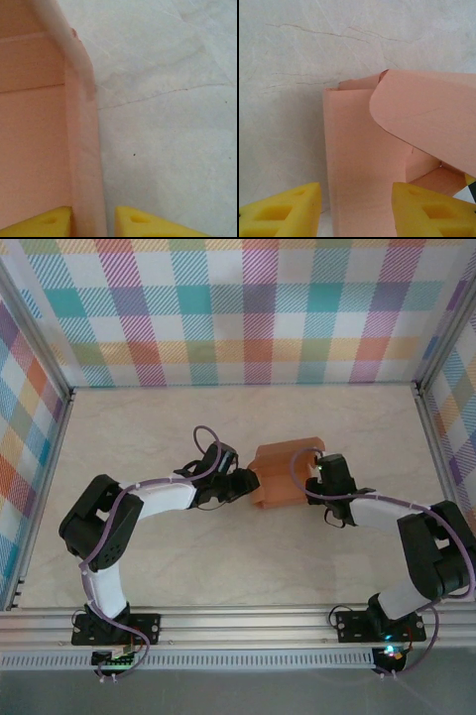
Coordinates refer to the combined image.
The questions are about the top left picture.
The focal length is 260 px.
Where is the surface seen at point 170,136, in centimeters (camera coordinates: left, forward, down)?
(-2.6, 13.2, 0.9)

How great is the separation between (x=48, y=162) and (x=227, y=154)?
87 millimetres

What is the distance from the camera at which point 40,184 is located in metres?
0.120

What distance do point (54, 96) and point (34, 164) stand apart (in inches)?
1.42

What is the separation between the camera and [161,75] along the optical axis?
0.464ft

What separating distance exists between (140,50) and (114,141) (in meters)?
0.054

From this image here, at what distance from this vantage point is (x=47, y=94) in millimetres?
131

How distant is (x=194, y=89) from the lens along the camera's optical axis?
0.139 m

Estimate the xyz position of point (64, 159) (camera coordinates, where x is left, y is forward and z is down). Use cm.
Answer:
(2.7, 12.3, 2.0)

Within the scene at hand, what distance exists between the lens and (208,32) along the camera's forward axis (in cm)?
14.8

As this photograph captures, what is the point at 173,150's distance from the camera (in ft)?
0.428

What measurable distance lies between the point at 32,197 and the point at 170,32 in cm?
11.5

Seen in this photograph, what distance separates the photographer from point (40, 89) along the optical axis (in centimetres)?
13.2

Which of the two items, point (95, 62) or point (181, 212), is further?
point (95, 62)

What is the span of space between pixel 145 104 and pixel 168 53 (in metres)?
0.033

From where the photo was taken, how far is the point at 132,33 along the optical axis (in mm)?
149

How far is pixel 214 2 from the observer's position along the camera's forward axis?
15.3 centimetres

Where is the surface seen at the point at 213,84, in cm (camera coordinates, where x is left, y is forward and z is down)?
(-4.9, 13.9, -1.8)

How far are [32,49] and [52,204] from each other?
71mm
